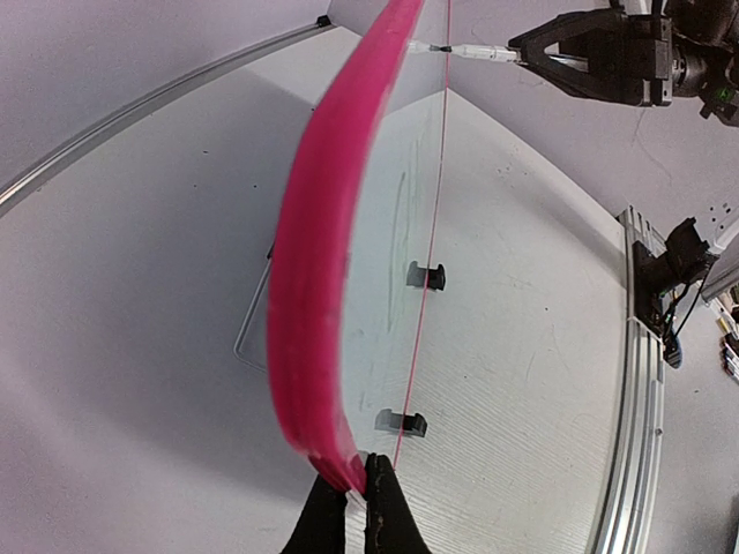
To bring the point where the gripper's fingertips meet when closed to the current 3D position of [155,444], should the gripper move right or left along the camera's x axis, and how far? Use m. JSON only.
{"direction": "left", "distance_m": 0.151}

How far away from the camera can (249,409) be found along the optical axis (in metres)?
0.283

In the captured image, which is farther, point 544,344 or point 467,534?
point 544,344

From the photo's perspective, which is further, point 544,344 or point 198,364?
point 544,344

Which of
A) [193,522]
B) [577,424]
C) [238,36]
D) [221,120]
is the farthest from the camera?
[238,36]

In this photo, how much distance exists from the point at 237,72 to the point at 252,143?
16.0 cm

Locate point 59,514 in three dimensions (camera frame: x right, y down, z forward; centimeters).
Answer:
(-21.6, 17.6, 18.6)

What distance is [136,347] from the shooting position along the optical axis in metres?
0.273

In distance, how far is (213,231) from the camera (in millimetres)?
351

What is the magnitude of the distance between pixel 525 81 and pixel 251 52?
492 mm

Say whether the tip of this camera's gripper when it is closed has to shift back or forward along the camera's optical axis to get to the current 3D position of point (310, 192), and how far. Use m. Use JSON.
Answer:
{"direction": "back", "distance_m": 0.044}

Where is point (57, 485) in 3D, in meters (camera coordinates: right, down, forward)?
(-0.220, 0.157, 0.196)

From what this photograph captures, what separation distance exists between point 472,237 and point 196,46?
457 mm

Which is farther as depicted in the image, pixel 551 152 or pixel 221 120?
pixel 551 152

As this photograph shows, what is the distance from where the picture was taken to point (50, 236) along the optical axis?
286mm

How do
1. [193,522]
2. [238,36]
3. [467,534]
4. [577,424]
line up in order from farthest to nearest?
1. [238,36]
2. [577,424]
3. [467,534]
4. [193,522]

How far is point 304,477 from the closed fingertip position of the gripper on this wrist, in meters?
0.210

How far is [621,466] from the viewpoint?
0.367 m

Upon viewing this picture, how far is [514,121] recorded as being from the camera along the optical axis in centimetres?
69.9

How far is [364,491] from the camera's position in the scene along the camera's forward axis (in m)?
0.080

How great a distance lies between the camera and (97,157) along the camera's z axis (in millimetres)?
346

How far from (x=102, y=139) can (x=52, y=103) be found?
7.5cm

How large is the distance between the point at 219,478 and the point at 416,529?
0.795 feet

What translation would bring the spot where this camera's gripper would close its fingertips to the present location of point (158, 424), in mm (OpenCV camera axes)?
(-150, 63, 158)

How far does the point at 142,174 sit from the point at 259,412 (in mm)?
264

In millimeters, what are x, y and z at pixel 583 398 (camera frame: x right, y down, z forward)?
(270, 156, 405)

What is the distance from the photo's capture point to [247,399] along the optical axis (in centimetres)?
28.7
